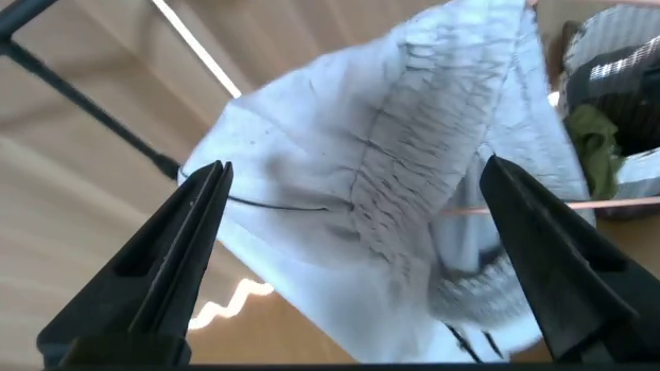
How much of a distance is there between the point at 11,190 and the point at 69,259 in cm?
27.2

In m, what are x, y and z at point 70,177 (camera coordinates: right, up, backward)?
(-0.571, 0.018, -0.766)

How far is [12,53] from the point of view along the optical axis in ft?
1.467

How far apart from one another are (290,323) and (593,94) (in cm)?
126.9

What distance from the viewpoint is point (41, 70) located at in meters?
0.472

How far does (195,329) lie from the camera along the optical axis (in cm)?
146.3

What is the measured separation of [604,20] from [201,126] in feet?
3.469

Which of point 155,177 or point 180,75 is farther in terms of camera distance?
point 155,177

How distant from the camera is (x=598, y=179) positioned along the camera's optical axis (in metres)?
0.707

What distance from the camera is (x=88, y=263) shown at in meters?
0.998

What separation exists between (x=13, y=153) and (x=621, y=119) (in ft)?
5.267

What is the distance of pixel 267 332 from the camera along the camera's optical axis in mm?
1332

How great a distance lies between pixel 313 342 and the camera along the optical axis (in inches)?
48.74

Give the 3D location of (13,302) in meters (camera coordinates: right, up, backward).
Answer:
(-0.918, -0.341, -1.013)

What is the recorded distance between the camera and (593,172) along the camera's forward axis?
0.703 metres

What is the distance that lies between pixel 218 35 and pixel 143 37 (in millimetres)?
136

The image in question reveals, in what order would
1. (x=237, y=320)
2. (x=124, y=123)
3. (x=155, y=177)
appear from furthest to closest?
1. (x=237, y=320)
2. (x=155, y=177)
3. (x=124, y=123)

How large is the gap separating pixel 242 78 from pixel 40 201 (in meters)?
0.563

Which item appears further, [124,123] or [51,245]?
[51,245]

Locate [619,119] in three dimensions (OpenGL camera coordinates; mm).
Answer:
(914, 210, -1095)

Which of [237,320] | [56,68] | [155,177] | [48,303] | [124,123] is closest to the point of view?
[56,68]

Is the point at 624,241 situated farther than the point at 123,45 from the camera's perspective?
Yes

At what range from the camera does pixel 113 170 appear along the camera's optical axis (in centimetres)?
80.3
